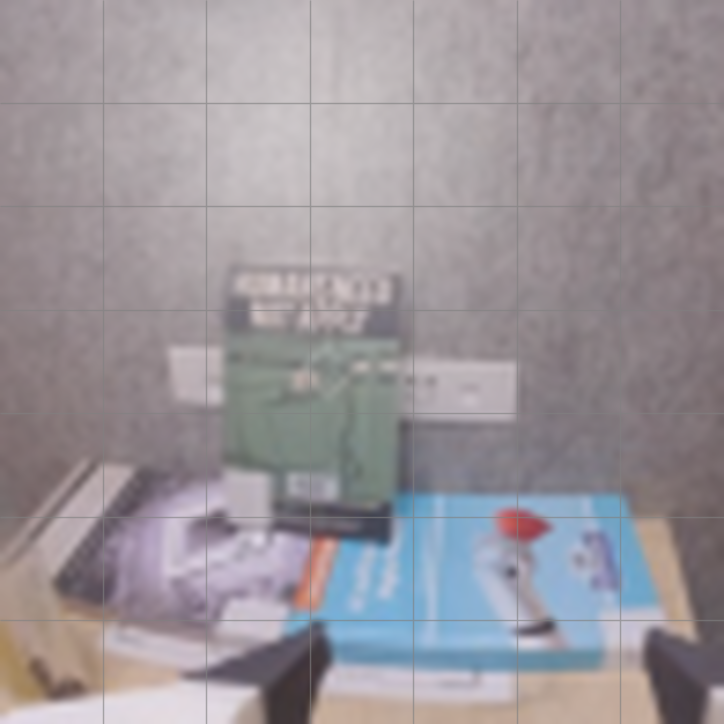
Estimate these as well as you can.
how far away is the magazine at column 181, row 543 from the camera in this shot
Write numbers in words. four hundred ninety-six millimetres
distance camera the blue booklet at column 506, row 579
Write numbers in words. four hundred forty-two millimetres
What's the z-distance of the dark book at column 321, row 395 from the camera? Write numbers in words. four hundred ninety-one millimetres
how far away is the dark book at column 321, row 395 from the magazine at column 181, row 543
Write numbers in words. one hundred sixty-nine millimetres
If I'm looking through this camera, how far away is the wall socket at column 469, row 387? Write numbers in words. five hundred fourteen millimetres
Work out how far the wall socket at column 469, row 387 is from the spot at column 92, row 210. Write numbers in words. three hundred fifty-six millimetres
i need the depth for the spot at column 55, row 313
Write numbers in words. five hundred fifty-nine millimetres
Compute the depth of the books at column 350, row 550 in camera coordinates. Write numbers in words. four hundred eighty-seven millimetres
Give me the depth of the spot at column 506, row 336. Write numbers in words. four hundred ninety-five millimetres
